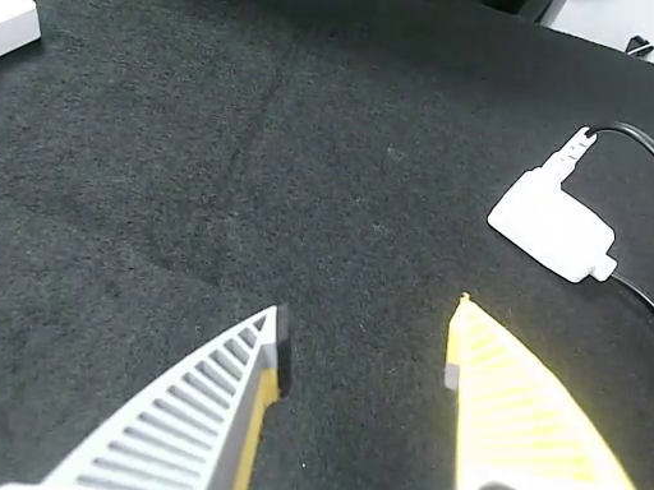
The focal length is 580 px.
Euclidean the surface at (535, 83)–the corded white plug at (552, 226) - 13.0 centimetres
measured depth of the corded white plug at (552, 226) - 25.2 centimetres
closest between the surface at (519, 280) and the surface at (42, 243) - the surface at (42, 243)
